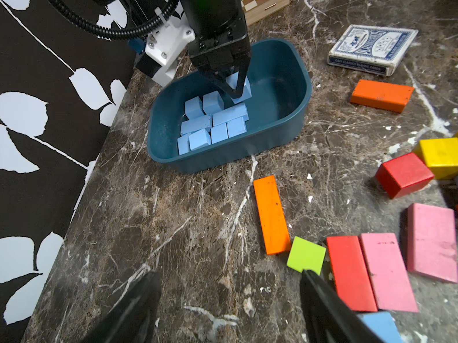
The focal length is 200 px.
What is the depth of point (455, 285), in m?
0.169
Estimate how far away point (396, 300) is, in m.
0.167
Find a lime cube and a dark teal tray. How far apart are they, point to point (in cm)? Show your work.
Lime cube: at (305, 256), depth ≈ 19.3 cm
Dark teal tray: at (224, 159), depth ≈ 28.5 cm
Offset in the image plane ≈ 12.5 cm
Depth offset = 28.5 − 19.3 = 9.2 cm
Distance = √(offset in the image plane² + depth offset²) = √(12.5² + 9.2²) = 15.5 cm
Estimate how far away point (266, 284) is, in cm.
22.0
